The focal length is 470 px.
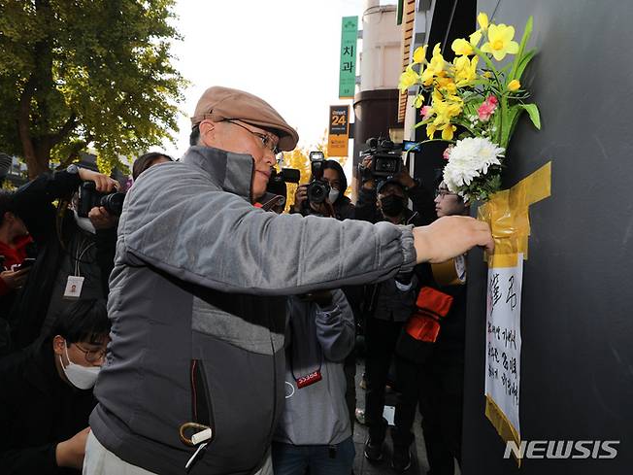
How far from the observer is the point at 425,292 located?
336 cm

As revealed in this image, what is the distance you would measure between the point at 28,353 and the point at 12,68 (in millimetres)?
14800

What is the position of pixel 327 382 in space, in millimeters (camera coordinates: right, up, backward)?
(60, -785, -2531)

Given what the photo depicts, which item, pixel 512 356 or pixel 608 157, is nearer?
pixel 608 157

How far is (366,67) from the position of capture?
19.5m

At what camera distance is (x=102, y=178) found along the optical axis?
3.13m

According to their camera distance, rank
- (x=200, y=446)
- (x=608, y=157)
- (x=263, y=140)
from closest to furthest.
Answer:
(x=608, y=157), (x=200, y=446), (x=263, y=140)

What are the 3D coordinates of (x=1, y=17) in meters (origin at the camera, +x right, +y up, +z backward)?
(-8.85, 6.17, -13.13)

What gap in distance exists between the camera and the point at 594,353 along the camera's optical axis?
1.00 metres

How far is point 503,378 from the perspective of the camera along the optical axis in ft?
4.97

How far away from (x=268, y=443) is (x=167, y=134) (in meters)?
18.3

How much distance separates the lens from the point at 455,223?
4.49 ft

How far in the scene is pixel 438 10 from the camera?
5419 millimetres

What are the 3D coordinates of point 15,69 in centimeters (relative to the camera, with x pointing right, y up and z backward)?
(-883, 492, -1367)

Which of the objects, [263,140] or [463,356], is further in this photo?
[463,356]

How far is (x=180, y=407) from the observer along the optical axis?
4.52ft

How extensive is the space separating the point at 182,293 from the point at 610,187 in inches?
44.3

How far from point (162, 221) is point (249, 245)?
9.9 inches

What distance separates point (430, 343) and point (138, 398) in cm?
246

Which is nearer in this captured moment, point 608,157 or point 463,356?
point 608,157

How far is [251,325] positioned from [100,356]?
130 centimetres

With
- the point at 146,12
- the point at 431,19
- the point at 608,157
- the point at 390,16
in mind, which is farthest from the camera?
the point at 390,16

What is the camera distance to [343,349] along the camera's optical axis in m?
2.50
